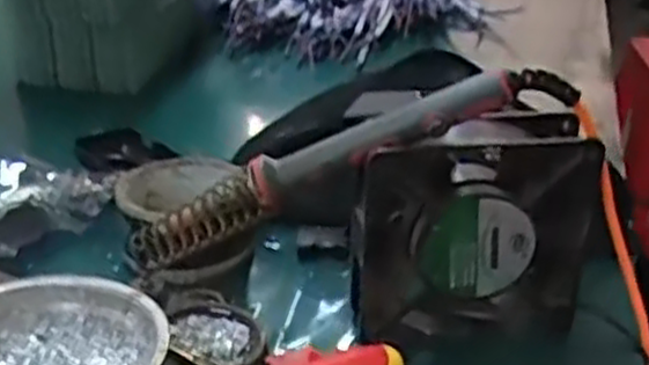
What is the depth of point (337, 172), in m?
0.46
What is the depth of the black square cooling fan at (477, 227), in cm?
48.8
